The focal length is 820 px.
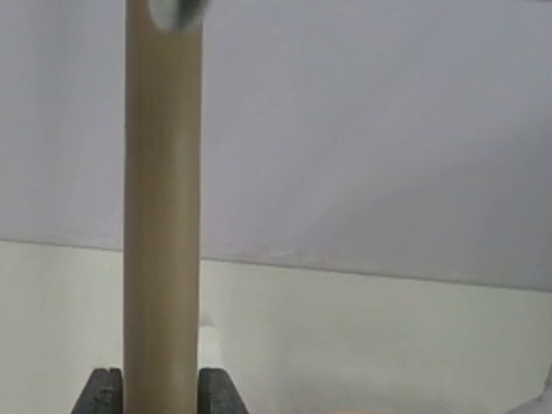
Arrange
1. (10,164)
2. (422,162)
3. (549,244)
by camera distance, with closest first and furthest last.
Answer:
(10,164)
(422,162)
(549,244)

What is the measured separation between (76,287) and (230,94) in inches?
8.35

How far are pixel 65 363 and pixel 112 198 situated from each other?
12.7 cm

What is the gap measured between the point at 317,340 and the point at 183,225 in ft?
2.027

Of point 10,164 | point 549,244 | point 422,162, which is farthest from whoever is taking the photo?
point 549,244

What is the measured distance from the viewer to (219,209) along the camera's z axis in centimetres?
63.6

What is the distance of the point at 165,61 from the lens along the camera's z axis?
105 mm

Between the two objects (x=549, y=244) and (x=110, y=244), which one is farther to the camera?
(x=549, y=244)

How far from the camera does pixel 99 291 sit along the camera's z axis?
0.633 m

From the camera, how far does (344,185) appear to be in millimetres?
635

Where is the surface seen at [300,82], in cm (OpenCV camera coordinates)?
(1.3, -7.6, 52.2)

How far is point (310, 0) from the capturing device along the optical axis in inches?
18.17

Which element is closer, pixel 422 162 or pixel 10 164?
pixel 10 164

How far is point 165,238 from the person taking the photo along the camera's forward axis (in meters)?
0.107

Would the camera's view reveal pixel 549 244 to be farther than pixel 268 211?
Yes

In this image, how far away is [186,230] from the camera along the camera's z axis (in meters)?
0.109

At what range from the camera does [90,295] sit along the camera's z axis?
0.625m

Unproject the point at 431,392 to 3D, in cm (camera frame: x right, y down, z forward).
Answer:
(13.7, 16.8, 74.8)

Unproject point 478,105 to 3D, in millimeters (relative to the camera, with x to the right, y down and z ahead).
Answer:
(133, -66, 578)

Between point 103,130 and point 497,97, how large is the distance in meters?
0.262

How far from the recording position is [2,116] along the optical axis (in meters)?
0.491

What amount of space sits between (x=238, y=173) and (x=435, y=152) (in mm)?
144

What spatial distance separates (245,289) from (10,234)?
205 mm
